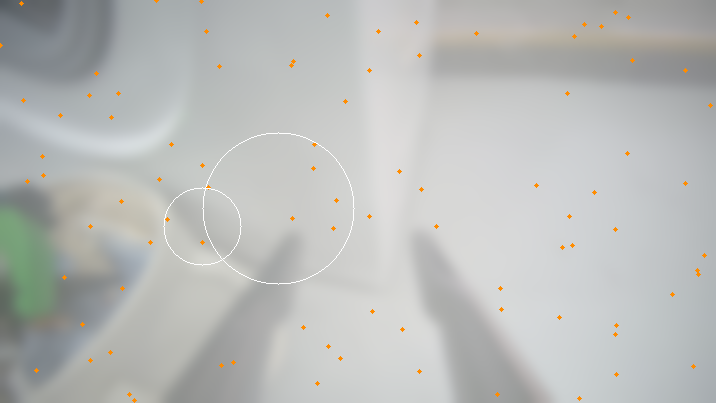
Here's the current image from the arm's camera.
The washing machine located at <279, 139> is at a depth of 20.0 centimeters.
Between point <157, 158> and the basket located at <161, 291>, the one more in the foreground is the basket located at <161, 291>.
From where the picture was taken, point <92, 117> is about 28.4 centimeters away.
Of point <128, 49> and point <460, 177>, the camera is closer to point <128, 49>.
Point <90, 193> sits 34.5 centimeters from the camera.
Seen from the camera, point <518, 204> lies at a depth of 48.0 centimeters.
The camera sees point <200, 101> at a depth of 19.1 centimeters.
